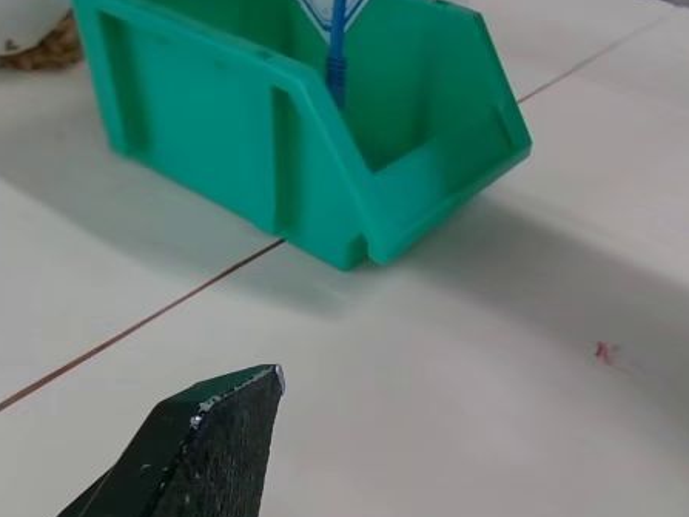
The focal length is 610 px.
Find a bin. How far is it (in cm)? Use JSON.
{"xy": [250, 125], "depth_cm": 21.3}
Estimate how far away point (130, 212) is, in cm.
24.8
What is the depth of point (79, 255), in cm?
22.6
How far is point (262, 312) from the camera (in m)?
0.219
